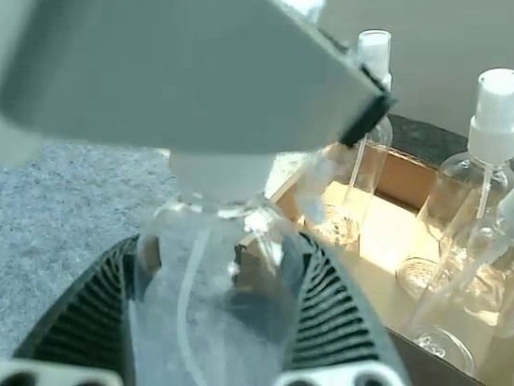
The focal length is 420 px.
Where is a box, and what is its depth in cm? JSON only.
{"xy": [407, 179], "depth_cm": 33.2}
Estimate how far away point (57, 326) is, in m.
0.082
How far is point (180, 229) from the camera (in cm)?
10.6
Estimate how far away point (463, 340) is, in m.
0.245
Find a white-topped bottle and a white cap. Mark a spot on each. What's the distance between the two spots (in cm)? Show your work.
White-topped bottle: at (359, 165), depth ≈ 28.2 cm
White cap: at (495, 127), depth ≈ 20.4 cm
Difference across the image ≈ 4.6 cm
Depth difference = 28.2 - 20.4 = 7.8 cm
Total distance = sqrt(difference across the image^2 + depth difference^2) = sqrt(4.6^2 + 7.8^2) = 9.1 cm
